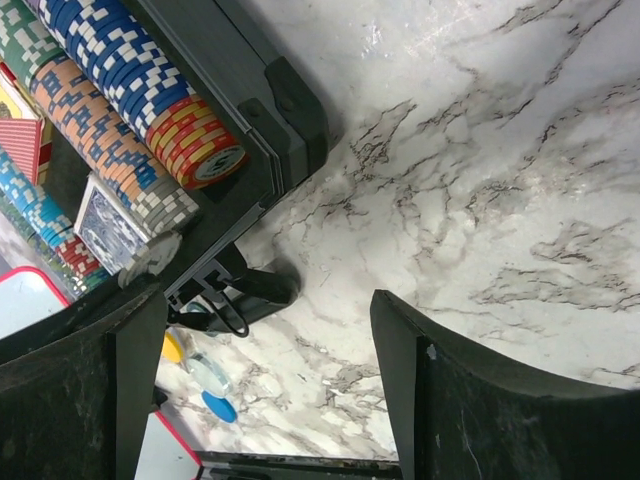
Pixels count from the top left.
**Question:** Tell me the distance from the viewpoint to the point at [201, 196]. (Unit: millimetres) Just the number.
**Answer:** 209

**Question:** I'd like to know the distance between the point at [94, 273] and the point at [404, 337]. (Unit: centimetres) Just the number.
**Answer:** 29.3

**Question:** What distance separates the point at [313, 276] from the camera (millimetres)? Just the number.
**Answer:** 278

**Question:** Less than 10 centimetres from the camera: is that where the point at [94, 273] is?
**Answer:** no

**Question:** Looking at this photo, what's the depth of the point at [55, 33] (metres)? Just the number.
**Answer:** 0.173

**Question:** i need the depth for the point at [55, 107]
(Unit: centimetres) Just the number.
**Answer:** 20.5

